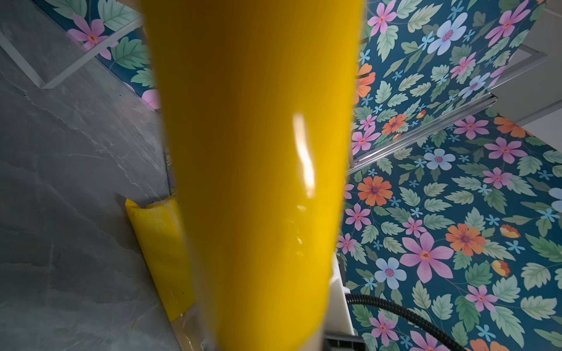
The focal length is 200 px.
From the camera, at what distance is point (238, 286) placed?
0.213 feet

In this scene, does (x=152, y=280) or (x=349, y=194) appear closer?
(x=152, y=280)

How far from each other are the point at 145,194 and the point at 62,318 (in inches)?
6.38

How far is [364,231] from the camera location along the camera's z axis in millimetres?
711

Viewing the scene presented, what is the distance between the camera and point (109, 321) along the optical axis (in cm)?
19.6

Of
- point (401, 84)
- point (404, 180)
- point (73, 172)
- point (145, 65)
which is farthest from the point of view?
point (404, 180)

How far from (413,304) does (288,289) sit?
28.68 inches

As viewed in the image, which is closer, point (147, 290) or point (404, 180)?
point (147, 290)

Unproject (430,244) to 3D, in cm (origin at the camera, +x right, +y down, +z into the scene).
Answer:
(50.9, 19.5, 61.7)

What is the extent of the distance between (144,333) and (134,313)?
0.024m

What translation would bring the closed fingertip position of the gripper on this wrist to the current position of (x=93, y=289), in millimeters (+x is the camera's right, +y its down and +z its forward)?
(-174, 54, 101)

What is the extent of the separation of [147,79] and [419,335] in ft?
2.973

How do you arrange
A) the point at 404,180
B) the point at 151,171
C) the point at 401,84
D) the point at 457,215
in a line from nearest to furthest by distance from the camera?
the point at 151,171 < the point at 401,84 < the point at 457,215 < the point at 404,180

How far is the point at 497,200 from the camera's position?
0.596 meters

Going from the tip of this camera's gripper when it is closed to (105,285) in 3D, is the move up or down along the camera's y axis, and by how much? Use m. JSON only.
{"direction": "down", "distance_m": 0.055}

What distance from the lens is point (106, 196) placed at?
0.247 meters

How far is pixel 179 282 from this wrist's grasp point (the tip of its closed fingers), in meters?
0.221

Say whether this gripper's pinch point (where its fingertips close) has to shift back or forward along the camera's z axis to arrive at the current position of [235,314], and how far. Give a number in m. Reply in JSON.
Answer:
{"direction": "back", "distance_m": 0.027}

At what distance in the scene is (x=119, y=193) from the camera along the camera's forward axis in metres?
0.264

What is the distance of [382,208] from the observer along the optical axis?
71.8 centimetres

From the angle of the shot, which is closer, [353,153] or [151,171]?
[151,171]

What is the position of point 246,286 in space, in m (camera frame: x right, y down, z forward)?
(-0.008, 0.033, 0.065)

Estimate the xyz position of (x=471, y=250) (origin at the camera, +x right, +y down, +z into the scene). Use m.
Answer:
(0.591, 0.199, 0.571)

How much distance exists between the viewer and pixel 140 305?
0.229 meters

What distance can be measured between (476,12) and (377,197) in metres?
0.523

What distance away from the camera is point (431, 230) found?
63.0cm

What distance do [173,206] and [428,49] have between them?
2.277 feet
